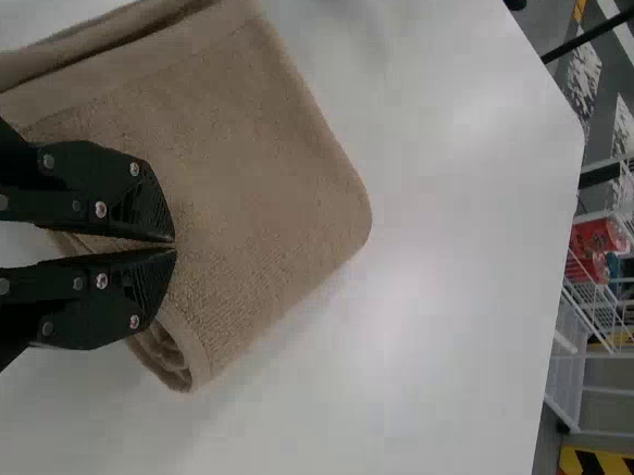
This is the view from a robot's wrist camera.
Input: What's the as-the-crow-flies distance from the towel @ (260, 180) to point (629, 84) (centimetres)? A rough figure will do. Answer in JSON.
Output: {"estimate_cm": 518}
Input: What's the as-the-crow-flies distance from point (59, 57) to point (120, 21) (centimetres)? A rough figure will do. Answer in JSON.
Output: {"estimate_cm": 4}
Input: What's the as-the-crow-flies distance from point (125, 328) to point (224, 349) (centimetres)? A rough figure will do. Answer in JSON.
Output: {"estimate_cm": 8}
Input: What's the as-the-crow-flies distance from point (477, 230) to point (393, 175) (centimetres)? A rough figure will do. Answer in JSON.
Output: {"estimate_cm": 13}
